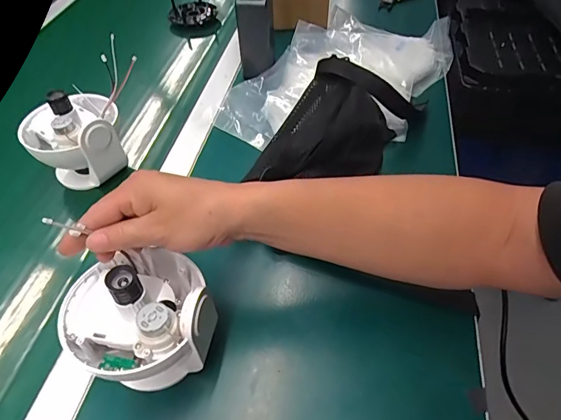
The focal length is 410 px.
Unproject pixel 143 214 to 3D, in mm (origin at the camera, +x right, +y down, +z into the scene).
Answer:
(-106, 4, 321)

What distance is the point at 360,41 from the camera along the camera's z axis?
0.655 meters

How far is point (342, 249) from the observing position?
347 millimetres

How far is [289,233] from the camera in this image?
33.6 cm

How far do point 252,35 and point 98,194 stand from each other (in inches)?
12.27

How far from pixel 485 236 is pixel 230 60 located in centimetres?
46.7

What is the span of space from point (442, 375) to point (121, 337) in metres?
0.287

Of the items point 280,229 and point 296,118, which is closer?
point 280,229

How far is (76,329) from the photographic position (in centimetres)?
33.5

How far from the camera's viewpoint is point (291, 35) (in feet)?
2.231

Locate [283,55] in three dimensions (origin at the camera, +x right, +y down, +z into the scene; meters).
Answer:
(0.006, -0.248, 0.662)

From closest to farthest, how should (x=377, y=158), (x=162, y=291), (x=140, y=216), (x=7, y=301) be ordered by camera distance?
(x=140, y=216), (x=162, y=291), (x=7, y=301), (x=377, y=158)

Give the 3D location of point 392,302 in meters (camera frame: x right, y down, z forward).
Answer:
(0.117, 0.097, 0.434)

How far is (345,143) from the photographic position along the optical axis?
50.5 cm

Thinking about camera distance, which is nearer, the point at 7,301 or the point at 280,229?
the point at 280,229

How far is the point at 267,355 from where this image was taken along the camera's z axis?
390 mm

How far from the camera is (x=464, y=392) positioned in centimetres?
36.9

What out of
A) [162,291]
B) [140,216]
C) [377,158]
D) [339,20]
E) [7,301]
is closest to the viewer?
[140,216]

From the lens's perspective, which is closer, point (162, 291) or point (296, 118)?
point (162, 291)

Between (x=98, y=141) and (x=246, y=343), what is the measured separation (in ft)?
0.945

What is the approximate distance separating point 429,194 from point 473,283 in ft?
0.287

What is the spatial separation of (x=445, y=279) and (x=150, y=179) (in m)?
0.257

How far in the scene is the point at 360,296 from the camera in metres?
0.443
